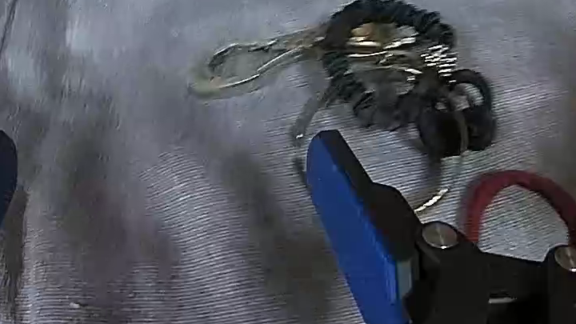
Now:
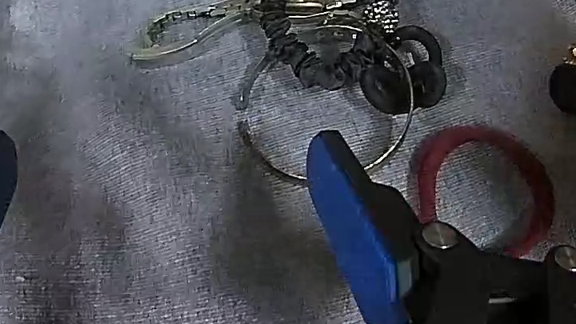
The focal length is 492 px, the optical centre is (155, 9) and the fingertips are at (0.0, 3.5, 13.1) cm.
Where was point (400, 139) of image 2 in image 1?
[451, 180]
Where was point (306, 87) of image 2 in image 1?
[363, 126]
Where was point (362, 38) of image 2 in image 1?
[420, 81]
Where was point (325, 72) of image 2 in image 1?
[382, 113]
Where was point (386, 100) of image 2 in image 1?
[440, 142]
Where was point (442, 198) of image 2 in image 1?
[487, 239]
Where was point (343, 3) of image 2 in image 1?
[401, 43]
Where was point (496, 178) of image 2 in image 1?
[539, 220]
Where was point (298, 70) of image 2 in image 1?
[356, 109]
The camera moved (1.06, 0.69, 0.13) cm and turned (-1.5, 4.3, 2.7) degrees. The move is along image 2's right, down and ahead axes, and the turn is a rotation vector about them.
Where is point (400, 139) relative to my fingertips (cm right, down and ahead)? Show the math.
In image 1: (451, 180)
Lens distortion: too large to triangulate
Estimated depth ≈ 15.0 cm
Right of the camera ≈ 8.4 cm
Down from the camera ≈ 4.5 cm
Offset = (right, down, depth) − fingertips = (8.4, 4.5, 15.0) − (0.0, 3.5, 13.1) = (8.4, 1.0, 1.9) cm
Between the fingers? no
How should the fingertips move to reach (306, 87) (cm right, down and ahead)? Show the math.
In image 1: (363, 126)
Lens distortion: too large to triangulate
Estimated depth ≈ 16.5 cm
Right of the camera ≈ 5.3 cm
Down from the camera ≈ 2.7 cm
Offset = (right, down, depth) − fingertips = (5.3, 2.7, 16.5) − (0.0, 3.5, 13.1) = (5.3, -0.8, 3.4) cm
Between the fingers? no
